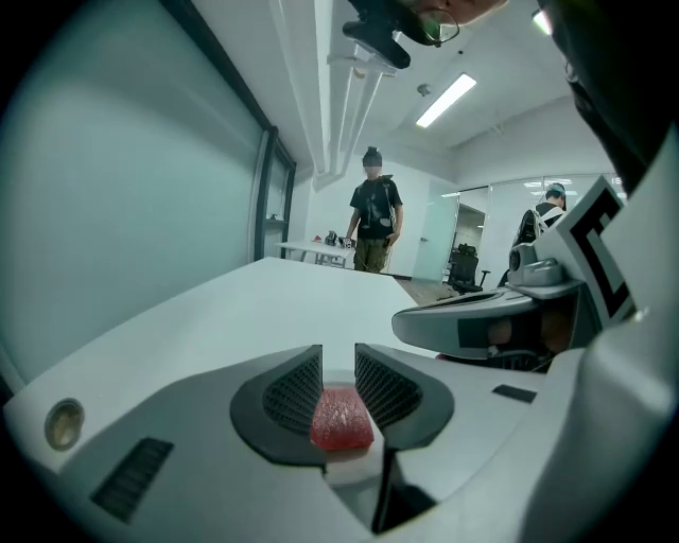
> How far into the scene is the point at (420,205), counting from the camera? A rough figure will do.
326 centimeters.
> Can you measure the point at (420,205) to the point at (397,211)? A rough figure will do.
243 centimeters.
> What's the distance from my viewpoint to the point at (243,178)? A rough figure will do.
100 centimeters.
